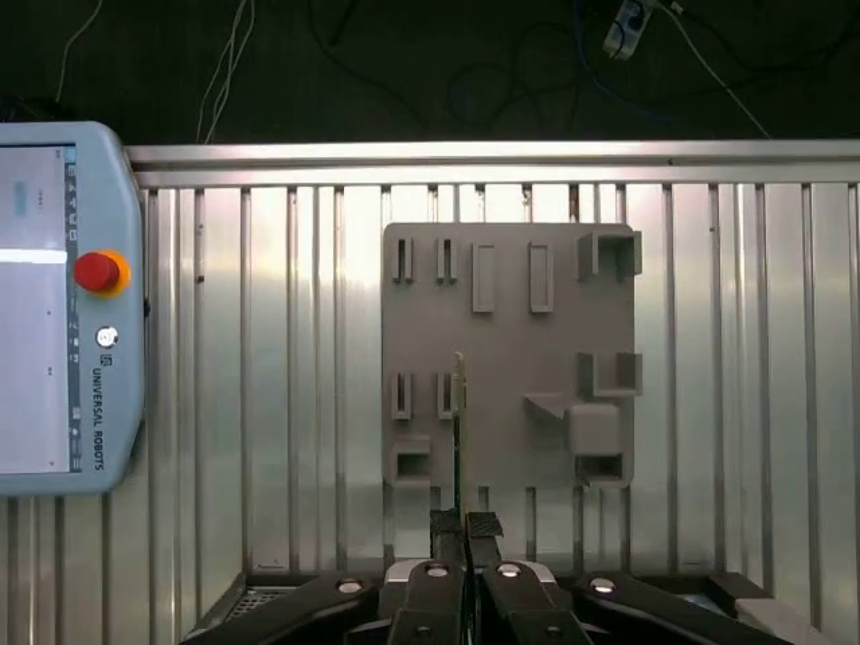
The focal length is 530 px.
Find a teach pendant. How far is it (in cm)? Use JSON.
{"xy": [61, 309], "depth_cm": 41.9}
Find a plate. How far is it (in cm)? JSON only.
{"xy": [512, 337], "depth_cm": 44.0}
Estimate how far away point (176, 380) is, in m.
0.449
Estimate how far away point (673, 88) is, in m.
1.288
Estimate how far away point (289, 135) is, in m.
1.296
